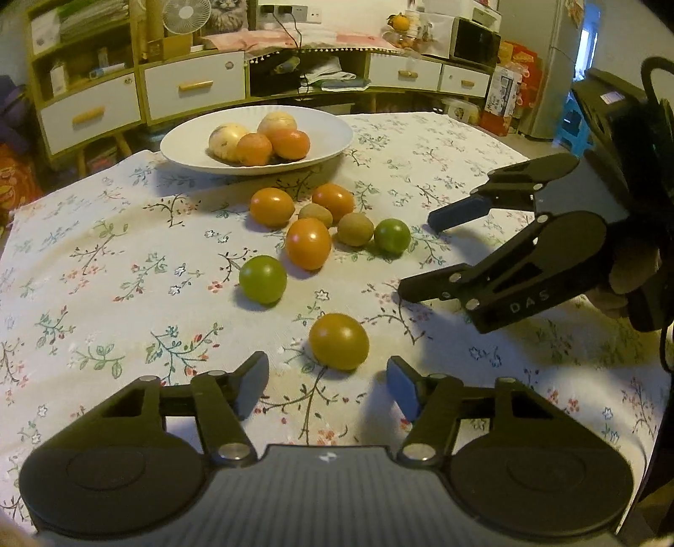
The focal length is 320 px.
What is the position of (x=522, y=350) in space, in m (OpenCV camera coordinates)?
(0.130, 0.041, 0.176)

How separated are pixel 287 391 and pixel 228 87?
44.96 inches

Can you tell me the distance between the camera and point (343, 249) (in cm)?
23.7

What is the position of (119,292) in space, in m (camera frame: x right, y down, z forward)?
(-0.149, 0.003, 0.189)

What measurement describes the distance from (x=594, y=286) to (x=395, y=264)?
0.145 meters

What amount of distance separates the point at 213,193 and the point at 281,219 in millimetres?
77

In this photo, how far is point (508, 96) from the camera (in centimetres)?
140.6

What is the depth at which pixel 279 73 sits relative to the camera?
96.2cm

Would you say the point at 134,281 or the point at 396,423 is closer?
the point at 396,423

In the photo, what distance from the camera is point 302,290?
0.206m

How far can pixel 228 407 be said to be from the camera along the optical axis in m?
0.080

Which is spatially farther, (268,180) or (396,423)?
(268,180)

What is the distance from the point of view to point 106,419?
6.1 cm

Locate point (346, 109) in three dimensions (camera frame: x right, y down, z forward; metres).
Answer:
(0.088, -0.825, 1.282)

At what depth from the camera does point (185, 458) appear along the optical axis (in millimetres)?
54

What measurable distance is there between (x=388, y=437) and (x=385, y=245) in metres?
0.138

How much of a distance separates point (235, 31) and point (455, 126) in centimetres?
108.2

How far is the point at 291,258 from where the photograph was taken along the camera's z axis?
0.685ft

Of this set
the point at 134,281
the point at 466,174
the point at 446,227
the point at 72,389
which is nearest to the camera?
the point at 72,389

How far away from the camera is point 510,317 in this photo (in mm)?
131

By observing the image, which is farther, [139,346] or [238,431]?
[139,346]

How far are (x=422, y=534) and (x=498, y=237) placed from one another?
27.4cm

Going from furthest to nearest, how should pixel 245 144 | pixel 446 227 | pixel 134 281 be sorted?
pixel 245 144, pixel 446 227, pixel 134 281
